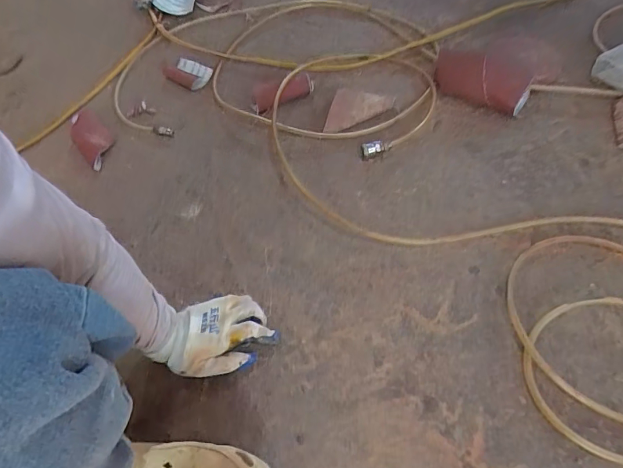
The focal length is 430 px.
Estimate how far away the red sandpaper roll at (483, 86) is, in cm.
77.4
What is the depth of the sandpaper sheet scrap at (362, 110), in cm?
77.8
